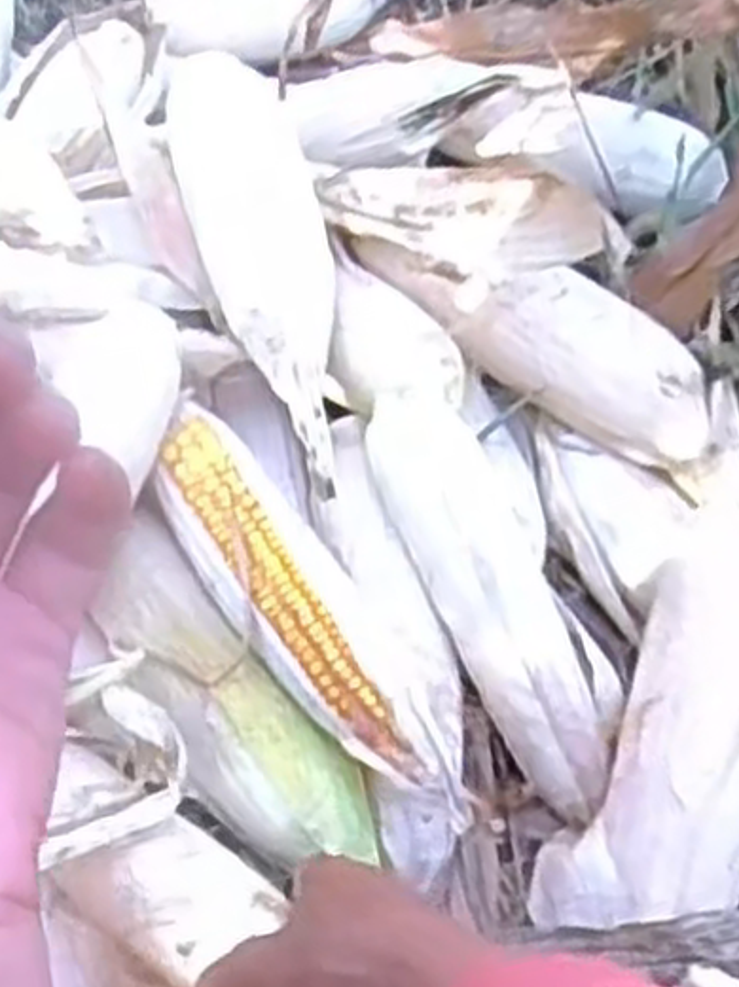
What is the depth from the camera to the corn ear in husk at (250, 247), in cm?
71.0
